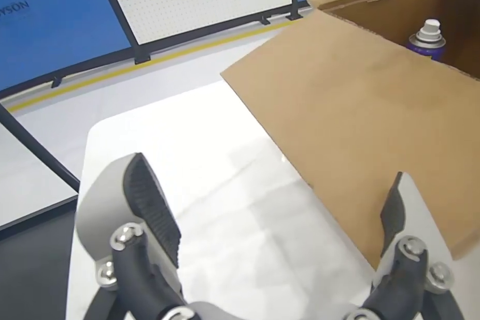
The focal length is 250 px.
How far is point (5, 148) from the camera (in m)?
1.571
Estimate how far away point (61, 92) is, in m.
2.015
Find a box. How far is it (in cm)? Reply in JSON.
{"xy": [355, 109], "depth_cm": 16.9}
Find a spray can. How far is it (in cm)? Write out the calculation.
Location: (427, 41)
Edge pixels: (417, 32), (445, 44)
Apparent span = √((445 - 417)² + (44 - 32)²) = 30 px
Physical span ≈ 3.7 cm
Distance from the camera = focal length × physical span / apparent span = 250 × 3.7 / 30 = 30.8 cm
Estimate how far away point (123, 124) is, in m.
0.429
